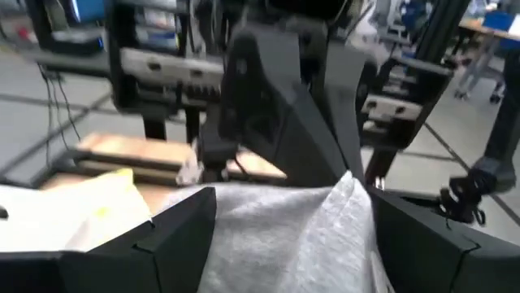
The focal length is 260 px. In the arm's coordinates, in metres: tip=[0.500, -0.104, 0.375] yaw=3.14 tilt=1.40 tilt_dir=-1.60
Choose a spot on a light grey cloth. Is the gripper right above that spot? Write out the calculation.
Light grey cloth: pixel (276, 236)
Where the gripper would land: (286, 195)
Offset right in the picture ≈ -0.004 m
Offset up in the picture ≈ -0.021 m
Picture right, in the arm's axes = (cos(yaw), sin(yaw)) = (cos(3.14), sin(3.14)) = (-1.000, 0.002)
Picture up, in the arm's axes = (-sin(yaw), cos(yaw)) = (-0.002, -1.000)
Move = offset right · picture right + offset up · picture up = -0.004 · (-1.000, 0.002) + (-0.021) · (-0.002, -1.000) = (0.004, 0.021) m
New position = tip + move = (0.500, -0.104) + (0.004, 0.021) = (0.504, -0.083) m
Distance to move = √(0.004² + 0.021²) = 0.021 m
Lined up (within 0.02 m)? 0.021 ≥ 0.02, so no
